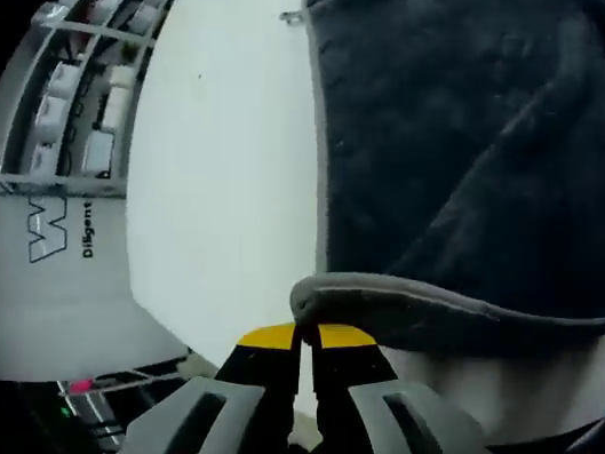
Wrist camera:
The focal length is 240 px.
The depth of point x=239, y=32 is 27.3 centimetres.
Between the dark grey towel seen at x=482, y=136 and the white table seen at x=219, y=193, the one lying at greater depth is the white table.
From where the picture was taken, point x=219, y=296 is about 29.3 centimetres away.
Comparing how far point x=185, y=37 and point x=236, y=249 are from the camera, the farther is point x=185, y=37.
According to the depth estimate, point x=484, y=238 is 11.3 centimetres from the camera.
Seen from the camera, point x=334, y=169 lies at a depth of 17.9 centimetres.
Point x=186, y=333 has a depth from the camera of 38.0 centimetres.
